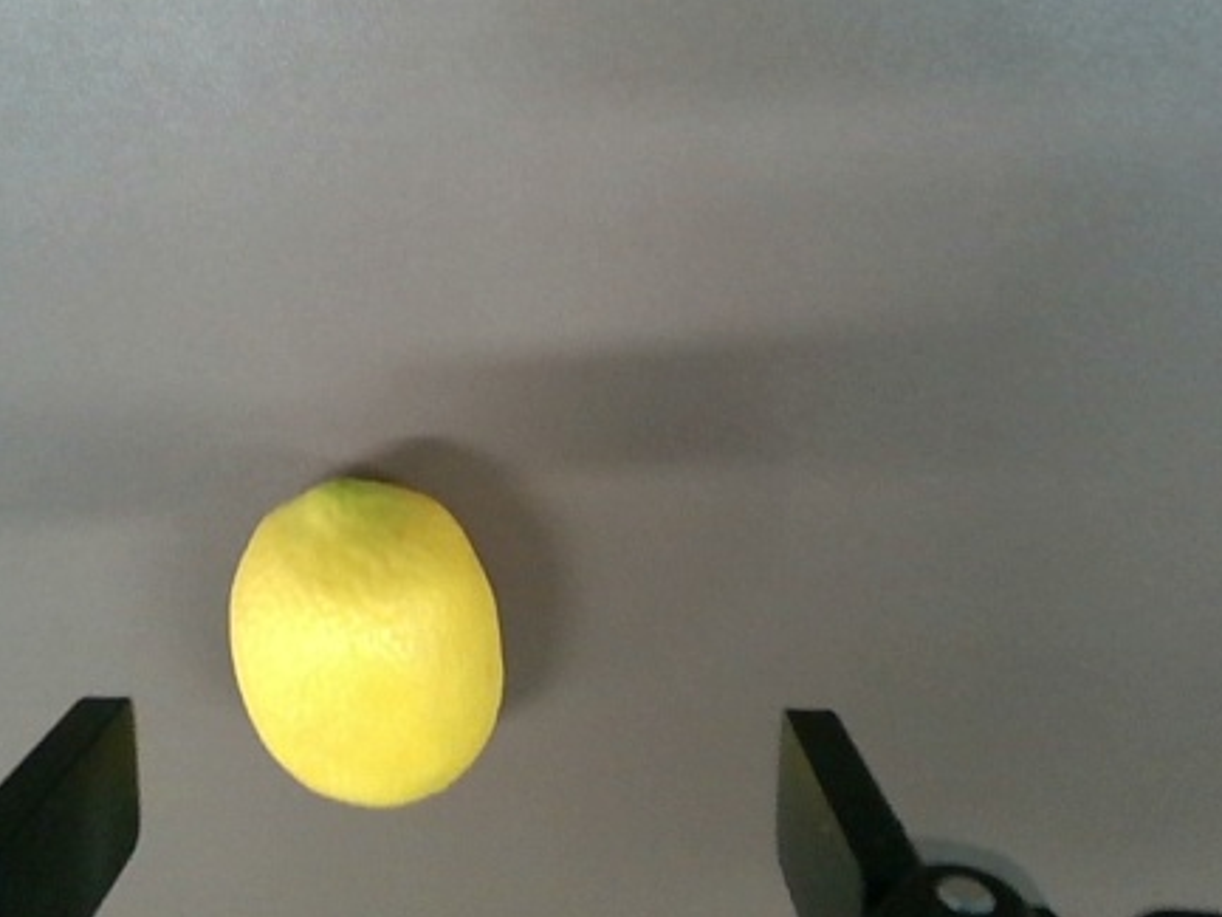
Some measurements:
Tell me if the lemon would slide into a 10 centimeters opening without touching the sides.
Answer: yep
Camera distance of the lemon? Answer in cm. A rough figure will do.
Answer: 23
